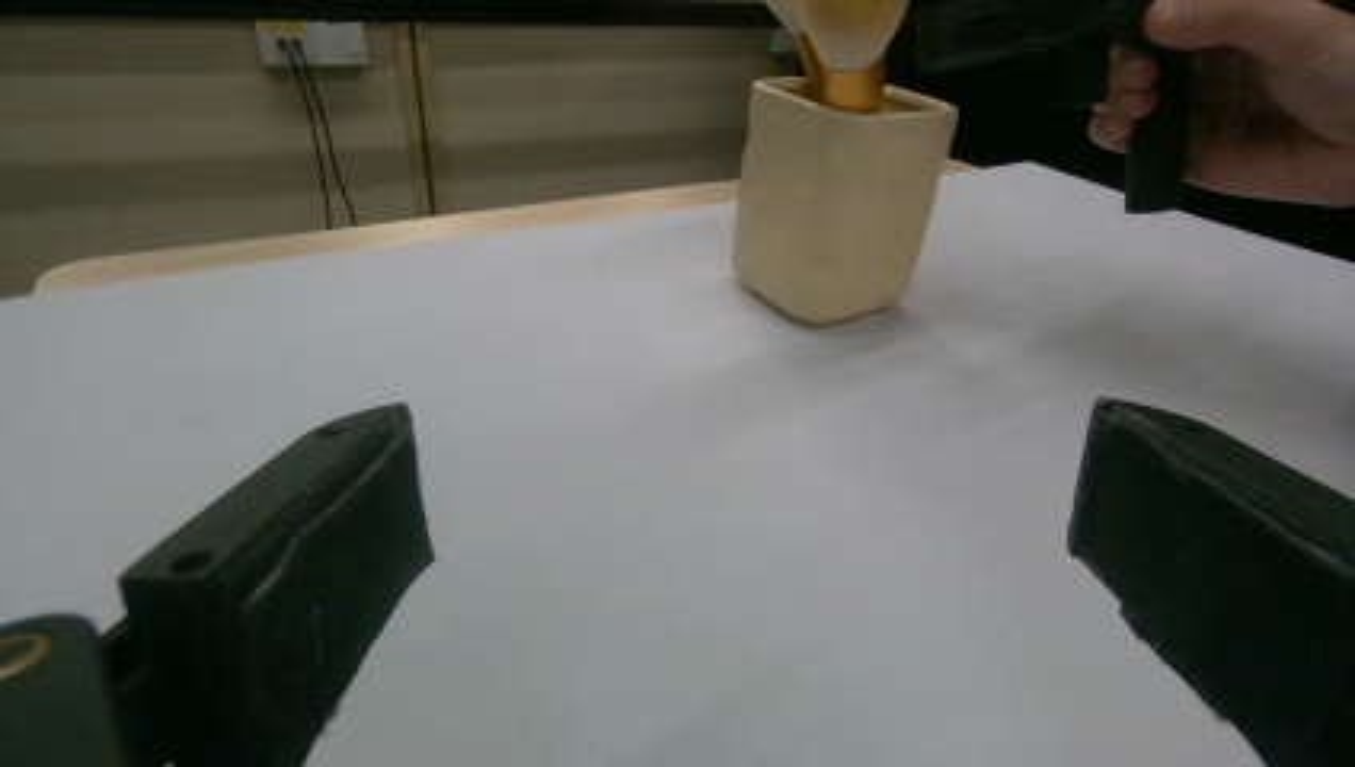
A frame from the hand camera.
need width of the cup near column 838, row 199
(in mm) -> Close to 99 mm.
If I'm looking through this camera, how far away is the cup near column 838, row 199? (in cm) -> 32.0 cm from the camera.
